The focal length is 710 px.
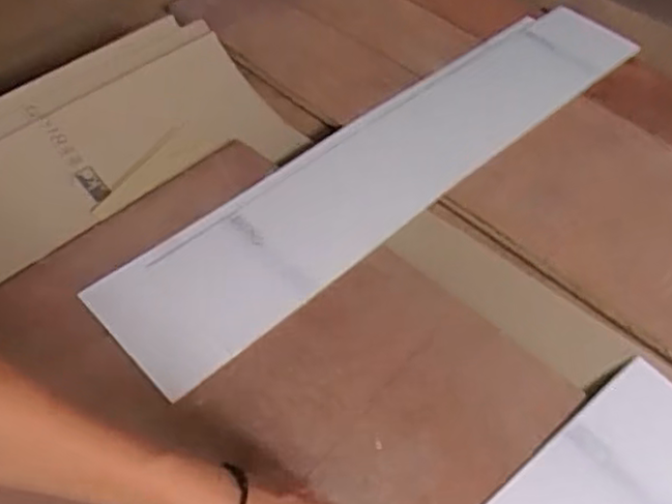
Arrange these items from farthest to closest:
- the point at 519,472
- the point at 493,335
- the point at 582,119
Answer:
1. the point at 582,119
2. the point at 493,335
3. the point at 519,472

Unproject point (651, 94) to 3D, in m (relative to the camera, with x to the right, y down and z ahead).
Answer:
(0.390, -0.195, 0.853)

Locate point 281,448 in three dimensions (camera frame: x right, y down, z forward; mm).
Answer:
(-43, 155, 581)

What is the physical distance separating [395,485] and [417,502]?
0.068 ft

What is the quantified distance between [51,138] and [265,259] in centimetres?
25.1

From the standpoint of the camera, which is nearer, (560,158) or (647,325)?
(647,325)

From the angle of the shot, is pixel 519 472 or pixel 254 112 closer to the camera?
pixel 519 472

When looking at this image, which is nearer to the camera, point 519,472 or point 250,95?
point 519,472

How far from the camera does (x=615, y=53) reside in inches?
35.15

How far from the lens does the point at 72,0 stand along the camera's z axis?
100.0 centimetres

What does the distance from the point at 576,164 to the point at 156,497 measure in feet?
1.88

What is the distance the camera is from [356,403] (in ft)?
1.97

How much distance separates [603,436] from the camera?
58.3cm

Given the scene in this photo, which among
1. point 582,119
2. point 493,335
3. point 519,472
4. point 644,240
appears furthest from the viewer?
point 582,119

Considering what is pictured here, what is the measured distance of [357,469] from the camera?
57.0cm

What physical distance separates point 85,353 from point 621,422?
0.45m

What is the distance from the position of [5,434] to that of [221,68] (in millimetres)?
549

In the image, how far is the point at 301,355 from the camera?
627 mm

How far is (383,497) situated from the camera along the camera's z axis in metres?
0.56

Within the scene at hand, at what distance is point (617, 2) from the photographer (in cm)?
92.8

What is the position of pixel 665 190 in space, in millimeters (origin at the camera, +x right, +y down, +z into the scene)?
(359, -67, 761)

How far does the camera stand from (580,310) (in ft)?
2.18

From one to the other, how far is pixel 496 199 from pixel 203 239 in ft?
0.99
